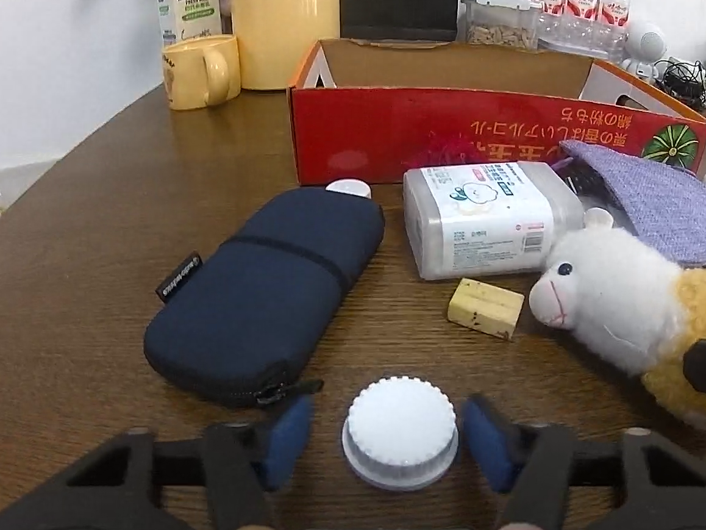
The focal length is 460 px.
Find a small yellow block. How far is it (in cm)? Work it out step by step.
Location: (482, 307)
Edge pixels: (452, 297), (518, 318)
Span in the image = √((518 − 452)² + (318 − 297)²) = 69 px
Physical span ≈ 3.0 cm
Distance = focal length × physical span ÷ span in the image = 460 × 3.0 ÷ 69 = 20.0 cm
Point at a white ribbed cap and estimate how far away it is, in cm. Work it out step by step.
Location: (400, 439)
Edge pixels: (342, 433), (457, 433)
Span in the image = 457 − 342 = 115 px
Physical span ≈ 3.9 cm
Distance = focal length × physical span ÷ span in the image = 460 × 3.9 ÷ 115 = 15.6 cm
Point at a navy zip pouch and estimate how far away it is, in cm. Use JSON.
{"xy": [235, 335], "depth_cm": 16.2}
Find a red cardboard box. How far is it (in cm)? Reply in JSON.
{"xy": [374, 111], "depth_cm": 26.9}
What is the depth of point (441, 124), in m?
0.277
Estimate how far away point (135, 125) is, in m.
0.441
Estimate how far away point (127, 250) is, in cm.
24.8
